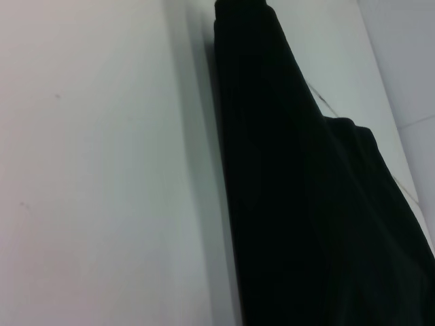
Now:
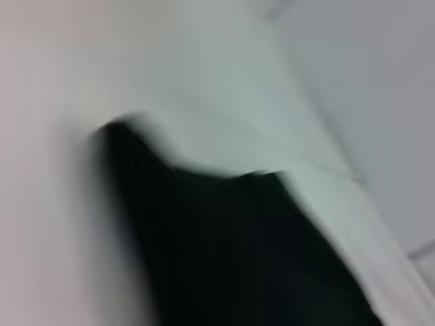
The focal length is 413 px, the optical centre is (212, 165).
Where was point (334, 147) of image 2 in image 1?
[399, 156]
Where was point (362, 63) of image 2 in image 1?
out of view
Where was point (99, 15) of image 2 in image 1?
out of view
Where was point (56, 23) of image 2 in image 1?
out of view
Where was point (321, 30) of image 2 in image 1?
[421, 22]
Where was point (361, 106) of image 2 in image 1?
out of view
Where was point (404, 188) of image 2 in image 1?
out of view
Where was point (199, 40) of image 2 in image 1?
out of view
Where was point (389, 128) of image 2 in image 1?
out of view
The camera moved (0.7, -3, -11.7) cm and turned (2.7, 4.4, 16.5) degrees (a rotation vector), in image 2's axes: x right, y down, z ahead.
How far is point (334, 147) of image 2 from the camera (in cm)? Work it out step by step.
Same point in image 1: (399, 156)
Lens distortion: small
Without the rotation = (399, 156) rotated by (-2.7, -4.4, -16.5) degrees = (355, 129)
Parallax in x = 355 − 334 = 21 px
Pixels from centre = 355 − 212 = 143 px
Depth = (focal length × move right − pixels from centre × move ahead) / parallax = (413 × 0.7 − 143 × (-11.7)) / 21 = (289.1 − (-1673.1)) / 21 = 1962.2 / 21 = 93.4 cm
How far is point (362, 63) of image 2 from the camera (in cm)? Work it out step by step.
Same point in image 1: out of view, so can't triangulate
Depth ≈ 103.7 cm
